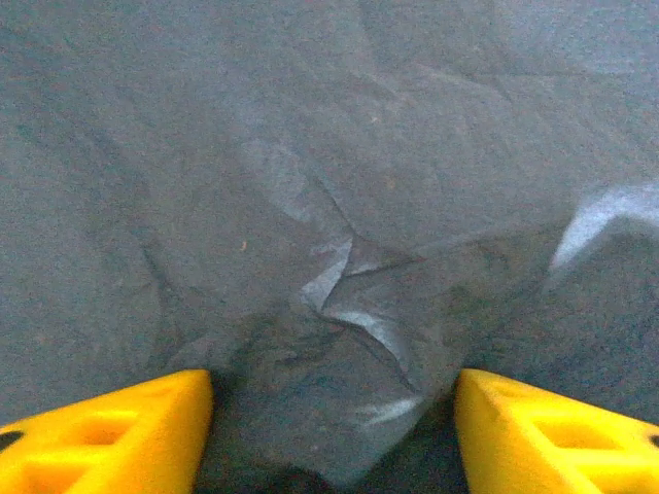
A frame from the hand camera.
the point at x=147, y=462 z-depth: 0.065 meters
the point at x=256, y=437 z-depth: 0.097 meters
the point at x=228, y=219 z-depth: 0.092 meters
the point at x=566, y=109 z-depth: 0.090 meters
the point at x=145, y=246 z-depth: 0.094 meters
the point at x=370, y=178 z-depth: 0.091 meters
